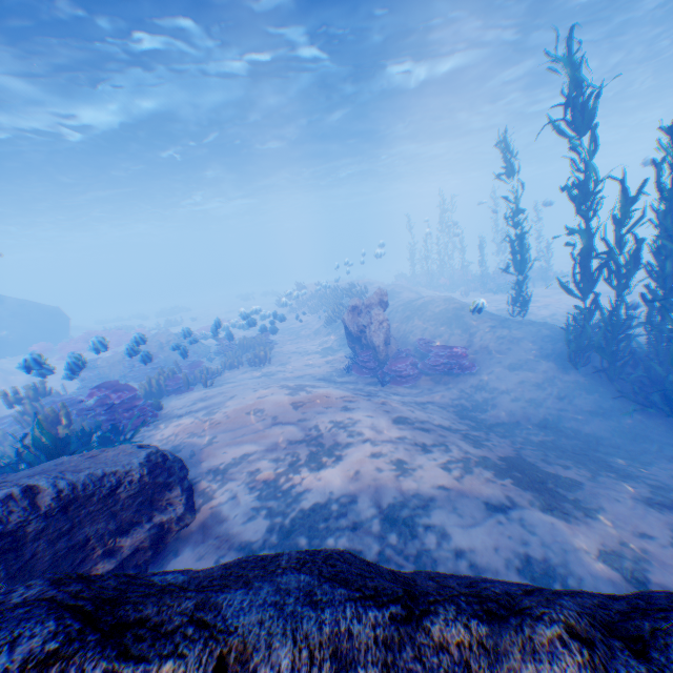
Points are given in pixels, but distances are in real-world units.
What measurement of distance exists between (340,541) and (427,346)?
9491 millimetres

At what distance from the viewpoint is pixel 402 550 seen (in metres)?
3.48

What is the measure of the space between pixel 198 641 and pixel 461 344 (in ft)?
39.2

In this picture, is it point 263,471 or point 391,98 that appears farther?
point 391,98

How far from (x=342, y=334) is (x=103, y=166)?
21.4 meters

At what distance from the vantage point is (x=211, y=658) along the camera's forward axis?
1012mm

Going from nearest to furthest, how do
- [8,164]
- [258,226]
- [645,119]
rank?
[8,164] → [645,119] → [258,226]

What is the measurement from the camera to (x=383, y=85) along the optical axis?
18062 millimetres

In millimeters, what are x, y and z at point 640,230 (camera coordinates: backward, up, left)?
(-58688, 18432, -53094)

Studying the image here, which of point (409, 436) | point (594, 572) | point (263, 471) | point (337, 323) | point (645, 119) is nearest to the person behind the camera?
point (594, 572)

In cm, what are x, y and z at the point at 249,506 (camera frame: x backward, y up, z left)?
(-440, -222, 113)

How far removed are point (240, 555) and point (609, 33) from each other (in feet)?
83.8

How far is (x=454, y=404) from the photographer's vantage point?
362 inches

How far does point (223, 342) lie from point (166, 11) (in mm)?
12991

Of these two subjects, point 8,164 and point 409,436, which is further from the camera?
point 8,164

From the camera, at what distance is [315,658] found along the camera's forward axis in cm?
105

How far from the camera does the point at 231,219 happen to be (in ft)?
196

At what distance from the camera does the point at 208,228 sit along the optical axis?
6812cm

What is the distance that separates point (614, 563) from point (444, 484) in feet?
5.70

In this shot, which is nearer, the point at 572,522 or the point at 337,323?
the point at 572,522

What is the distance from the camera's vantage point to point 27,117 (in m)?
15.7

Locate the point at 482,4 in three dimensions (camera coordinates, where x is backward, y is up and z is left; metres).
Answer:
(-12.76, 12.58, -5.52)

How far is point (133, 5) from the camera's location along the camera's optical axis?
1030cm
